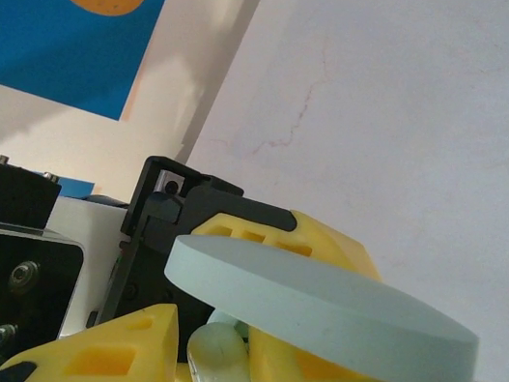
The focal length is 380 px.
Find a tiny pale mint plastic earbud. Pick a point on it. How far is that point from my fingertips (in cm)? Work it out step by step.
Where the fingertips would meet: at (214, 322), depth: about 9.4 cm
Tiny pale mint plastic earbud: at (217, 358), depth: about 9.3 cm
Forward = object depth - fingertip depth = 9.3 - 9.4 = -0.1 cm
Right of the fingertips: about 0.1 cm
Down from the fingertips: about 0.9 cm
Straight-line distance = sqrt(forward^2 + right^2 + down^2) = sqrt((-0.1)^2 + 0.1^2 + 0.9^2) = 0.9 cm
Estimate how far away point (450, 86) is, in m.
0.364
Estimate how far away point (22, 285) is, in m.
0.101
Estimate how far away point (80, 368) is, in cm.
6.8
